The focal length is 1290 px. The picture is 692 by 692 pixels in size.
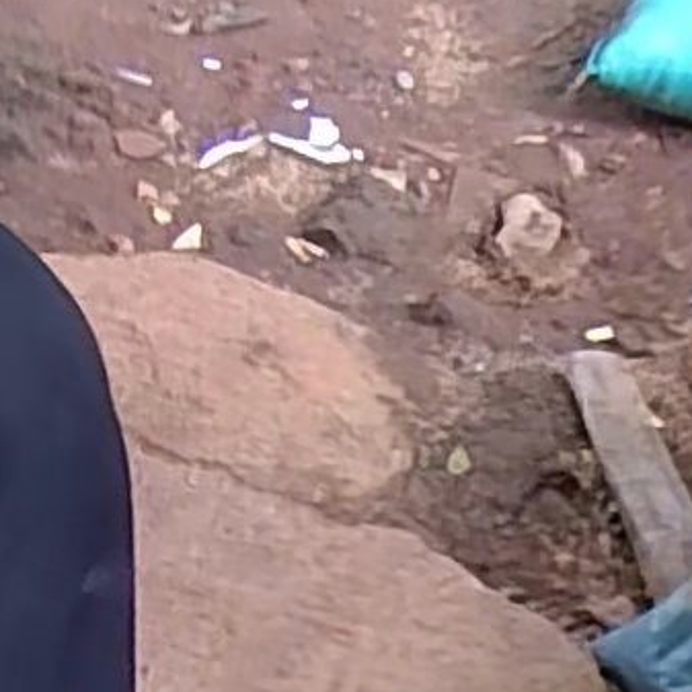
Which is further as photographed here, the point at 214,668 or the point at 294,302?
the point at 294,302

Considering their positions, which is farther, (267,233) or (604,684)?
(267,233)

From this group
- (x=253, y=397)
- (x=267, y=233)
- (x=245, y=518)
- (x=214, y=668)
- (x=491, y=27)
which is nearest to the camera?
(x=214, y=668)

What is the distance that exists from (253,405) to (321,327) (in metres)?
0.141

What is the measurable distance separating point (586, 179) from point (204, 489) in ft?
2.448

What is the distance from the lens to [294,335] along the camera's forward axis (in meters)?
1.092

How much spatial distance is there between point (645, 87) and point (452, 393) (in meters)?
0.579

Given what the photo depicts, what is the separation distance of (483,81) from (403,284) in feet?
1.487

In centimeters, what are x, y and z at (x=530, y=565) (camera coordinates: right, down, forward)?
(13.5, 16.2, 97.6)

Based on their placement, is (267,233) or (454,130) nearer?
(267,233)

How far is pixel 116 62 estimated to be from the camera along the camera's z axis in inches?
59.75

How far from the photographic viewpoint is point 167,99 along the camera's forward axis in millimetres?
1503

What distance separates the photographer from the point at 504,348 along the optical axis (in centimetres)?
119.5

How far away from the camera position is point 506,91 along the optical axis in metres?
1.609

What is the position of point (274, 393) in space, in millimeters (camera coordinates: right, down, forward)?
(-57, 37, 1024)

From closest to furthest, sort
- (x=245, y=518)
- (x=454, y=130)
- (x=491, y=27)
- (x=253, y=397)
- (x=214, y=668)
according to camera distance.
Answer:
(x=214, y=668) → (x=245, y=518) → (x=253, y=397) → (x=454, y=130) → (x=491, y=27)

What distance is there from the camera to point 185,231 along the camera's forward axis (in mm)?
1303

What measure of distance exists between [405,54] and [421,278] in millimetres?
468

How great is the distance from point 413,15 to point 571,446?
0.859 m

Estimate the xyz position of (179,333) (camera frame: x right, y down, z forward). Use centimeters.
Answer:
(-14.1, -1.0, 108.2)

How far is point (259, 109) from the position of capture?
60.55 inches

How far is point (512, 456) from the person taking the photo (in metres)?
1.070

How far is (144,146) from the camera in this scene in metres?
1.465
